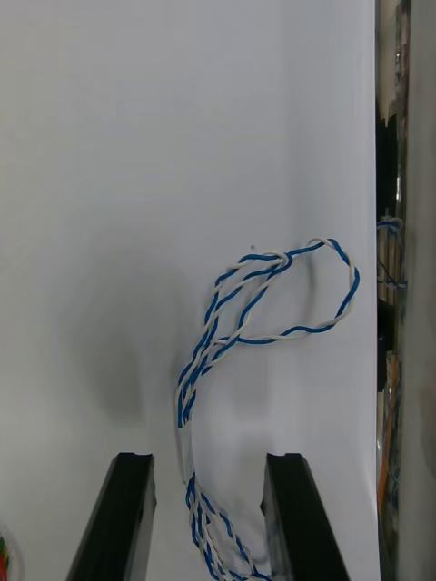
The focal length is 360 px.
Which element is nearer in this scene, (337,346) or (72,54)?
(72,54)

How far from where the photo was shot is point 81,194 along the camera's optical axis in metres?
0.10

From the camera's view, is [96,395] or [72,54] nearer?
[72,54]

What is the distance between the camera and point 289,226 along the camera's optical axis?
0.10 metres

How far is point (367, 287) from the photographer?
109 millimetres

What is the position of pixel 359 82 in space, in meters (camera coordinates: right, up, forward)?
(0.040, 0.055, 0.094)

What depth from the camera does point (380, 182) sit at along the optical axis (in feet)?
0.33

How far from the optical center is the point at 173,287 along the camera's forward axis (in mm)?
108

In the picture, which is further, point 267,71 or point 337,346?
point 337,346

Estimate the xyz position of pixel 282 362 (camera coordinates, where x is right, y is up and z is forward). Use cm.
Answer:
(2.3, -2.3, 11.5)

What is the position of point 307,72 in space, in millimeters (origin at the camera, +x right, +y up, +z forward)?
(26, 57, 94)

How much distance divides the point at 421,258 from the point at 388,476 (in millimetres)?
77

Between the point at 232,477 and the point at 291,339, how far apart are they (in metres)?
0.06

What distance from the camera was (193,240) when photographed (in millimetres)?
104

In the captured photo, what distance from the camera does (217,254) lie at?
105 mm

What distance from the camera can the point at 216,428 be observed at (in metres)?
0.12

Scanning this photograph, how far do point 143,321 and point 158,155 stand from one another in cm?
4.9

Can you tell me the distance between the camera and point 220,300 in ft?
0.36

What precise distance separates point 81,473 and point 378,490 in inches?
4.13

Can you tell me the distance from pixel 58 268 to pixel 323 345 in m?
0.09
